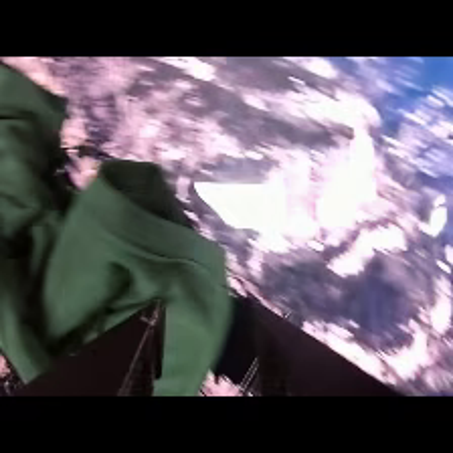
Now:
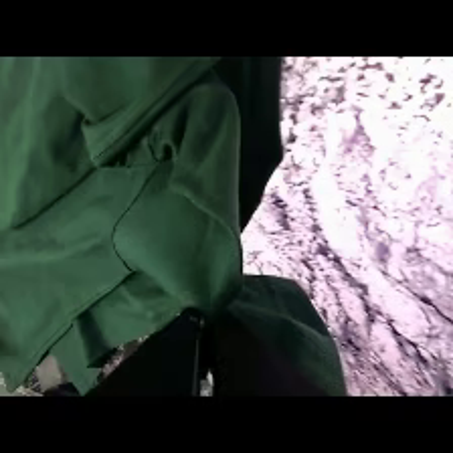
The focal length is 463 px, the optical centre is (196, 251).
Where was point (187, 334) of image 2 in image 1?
on the gripper
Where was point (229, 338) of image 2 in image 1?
on the gripper
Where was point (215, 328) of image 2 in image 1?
on the gripper
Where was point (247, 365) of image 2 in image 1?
on the gripper
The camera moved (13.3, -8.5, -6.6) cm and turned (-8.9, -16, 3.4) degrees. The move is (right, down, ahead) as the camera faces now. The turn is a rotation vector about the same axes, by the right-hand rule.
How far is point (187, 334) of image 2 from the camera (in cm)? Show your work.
Same point in image 1: it moves with the camera, so can't triangulate
Estimated depth ≈ 13.2 cm
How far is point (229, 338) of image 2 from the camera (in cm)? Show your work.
Same point in image 1: it moves with the camera, so can't triangulate
Estimated depth ≈ 12.9 cm
